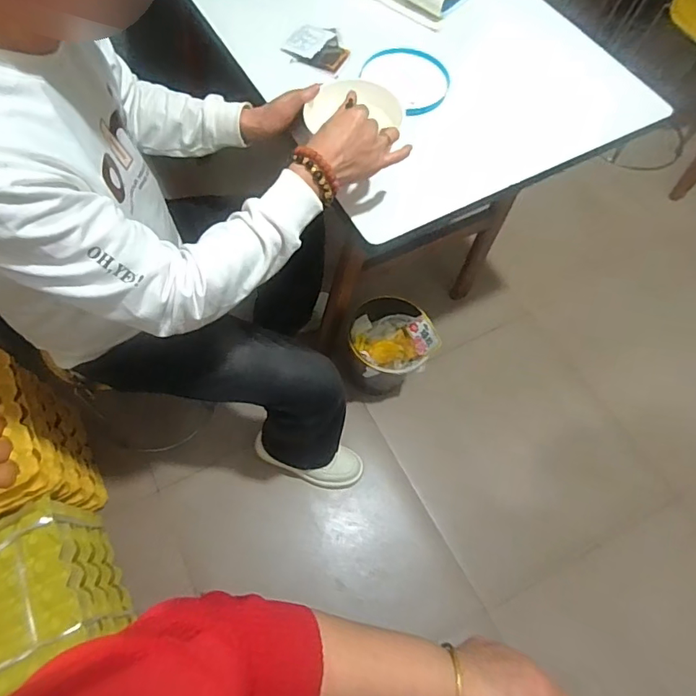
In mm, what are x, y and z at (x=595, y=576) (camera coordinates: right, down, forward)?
(628, 596, 1420)

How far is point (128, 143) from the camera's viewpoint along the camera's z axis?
2.055ft

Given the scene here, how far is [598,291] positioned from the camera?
1.615 meters

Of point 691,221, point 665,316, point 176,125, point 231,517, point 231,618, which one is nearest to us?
point 231,618

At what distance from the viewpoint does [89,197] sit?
18.74 inches

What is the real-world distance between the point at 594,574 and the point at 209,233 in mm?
1367

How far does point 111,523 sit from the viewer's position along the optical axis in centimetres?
118.7

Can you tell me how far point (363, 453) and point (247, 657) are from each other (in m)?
1.084

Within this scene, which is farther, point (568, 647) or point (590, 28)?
point (590, 28)

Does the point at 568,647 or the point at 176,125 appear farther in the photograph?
the point at 568,647

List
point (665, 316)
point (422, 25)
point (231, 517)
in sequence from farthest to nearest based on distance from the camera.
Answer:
1. point (665, 316)
2. point (231, 517)
3. point (422, 25)

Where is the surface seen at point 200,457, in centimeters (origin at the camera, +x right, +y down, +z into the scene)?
(-40.2, 29.2, 127.7)

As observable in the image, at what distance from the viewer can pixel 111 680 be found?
208 millimetres

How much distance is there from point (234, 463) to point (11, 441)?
0.561m

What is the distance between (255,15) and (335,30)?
0.521 feet

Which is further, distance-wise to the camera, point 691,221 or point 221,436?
point 691,221

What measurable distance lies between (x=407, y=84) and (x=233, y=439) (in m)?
0.917

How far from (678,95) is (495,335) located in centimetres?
106.7

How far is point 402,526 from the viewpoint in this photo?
1.333 m

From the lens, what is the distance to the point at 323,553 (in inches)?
49.51

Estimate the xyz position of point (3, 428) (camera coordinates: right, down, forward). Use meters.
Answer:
(-0.659, 0.153, 0.851)

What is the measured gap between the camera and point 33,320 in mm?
670

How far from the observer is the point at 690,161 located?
1.959 m
